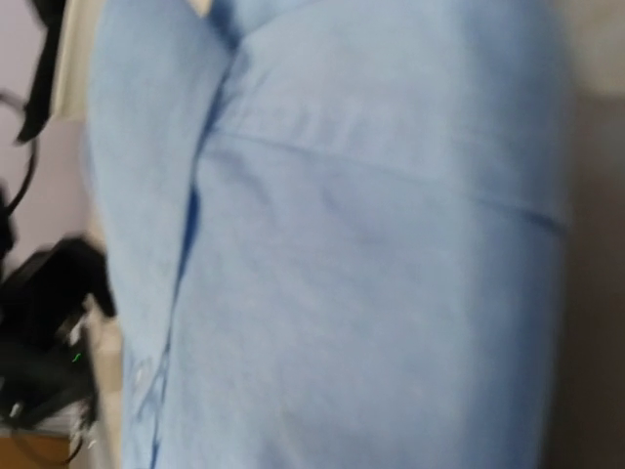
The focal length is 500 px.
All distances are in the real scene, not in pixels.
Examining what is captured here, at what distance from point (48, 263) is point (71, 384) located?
96mm

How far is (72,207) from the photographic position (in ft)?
2.662

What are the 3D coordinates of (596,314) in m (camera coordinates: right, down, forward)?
(0.049, 0.013, 0.077)

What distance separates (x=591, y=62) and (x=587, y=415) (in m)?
0.063

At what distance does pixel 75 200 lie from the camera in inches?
31.86

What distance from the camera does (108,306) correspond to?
1.132ft

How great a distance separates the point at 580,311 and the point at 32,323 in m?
0.319

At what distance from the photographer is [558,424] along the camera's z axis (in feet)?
0.266

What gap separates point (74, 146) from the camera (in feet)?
2.553

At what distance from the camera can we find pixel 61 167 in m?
0.781

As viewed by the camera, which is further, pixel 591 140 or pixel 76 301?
pixel 76 301

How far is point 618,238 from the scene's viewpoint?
0.075m

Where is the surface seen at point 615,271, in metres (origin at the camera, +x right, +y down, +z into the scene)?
(0.051, 0.006, 0.075)

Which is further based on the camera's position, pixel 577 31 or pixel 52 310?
pixel 52 310

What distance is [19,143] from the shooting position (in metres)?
0.469

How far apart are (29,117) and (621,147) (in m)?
0.520

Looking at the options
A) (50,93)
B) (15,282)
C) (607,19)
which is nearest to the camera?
(607,19)

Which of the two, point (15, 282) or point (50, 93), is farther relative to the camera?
point (50, 93)

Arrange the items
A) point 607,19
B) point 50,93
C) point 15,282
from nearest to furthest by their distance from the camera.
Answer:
point 607,19, point 15,282, point 50,93

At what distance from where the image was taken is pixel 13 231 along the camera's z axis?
11.21 inches

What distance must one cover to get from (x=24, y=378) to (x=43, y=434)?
0.762 m

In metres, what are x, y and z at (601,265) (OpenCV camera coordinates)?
(0.050, 0.005, 0.077)

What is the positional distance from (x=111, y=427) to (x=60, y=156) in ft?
1.584
